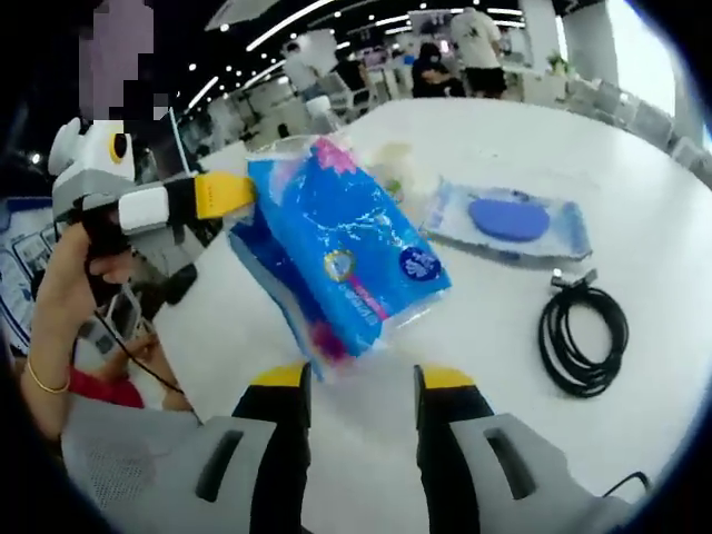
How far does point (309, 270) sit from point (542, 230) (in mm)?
257

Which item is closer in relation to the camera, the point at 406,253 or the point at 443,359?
the point at 406,253

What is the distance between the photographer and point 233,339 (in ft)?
0.85

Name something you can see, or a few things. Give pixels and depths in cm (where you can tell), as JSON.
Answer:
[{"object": "white bench", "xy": [490, 367], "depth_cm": 16.0}, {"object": "tissue pack", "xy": [339, 261], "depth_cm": 13.0}, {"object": "flat pouch", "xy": [506, 219], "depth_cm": 24.2}, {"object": "coiled cable", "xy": [584, 339]}]

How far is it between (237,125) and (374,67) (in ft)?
11.02

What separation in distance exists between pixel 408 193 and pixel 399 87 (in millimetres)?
3830

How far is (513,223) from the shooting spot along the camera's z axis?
0.23m

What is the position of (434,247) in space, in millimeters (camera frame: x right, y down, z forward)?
(86, -18, 264)

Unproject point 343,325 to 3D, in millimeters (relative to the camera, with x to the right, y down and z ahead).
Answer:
(-9, 32, 119)

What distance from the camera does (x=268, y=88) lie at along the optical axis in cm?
366.4

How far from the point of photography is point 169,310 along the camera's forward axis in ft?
1.13

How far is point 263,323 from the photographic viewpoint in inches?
10.32

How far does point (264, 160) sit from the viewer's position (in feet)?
0.43

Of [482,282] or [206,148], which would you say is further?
[206,148]

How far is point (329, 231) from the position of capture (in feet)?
0.44

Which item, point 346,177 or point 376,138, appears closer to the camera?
point 346,177

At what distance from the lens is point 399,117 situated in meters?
0.66

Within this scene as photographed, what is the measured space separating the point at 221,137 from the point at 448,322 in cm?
558.4
